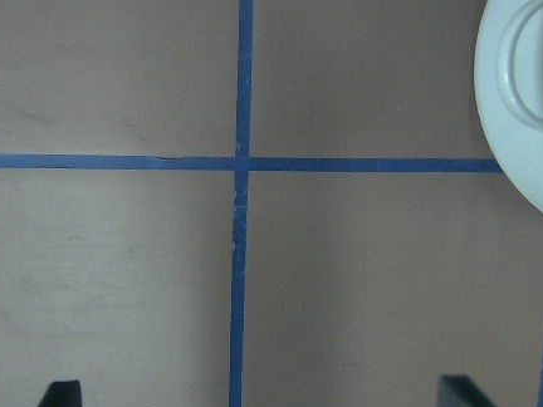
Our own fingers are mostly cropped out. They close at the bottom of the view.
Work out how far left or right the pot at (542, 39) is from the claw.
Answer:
Right by 16 cm.
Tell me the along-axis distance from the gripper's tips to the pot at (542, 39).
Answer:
About 16 cm.
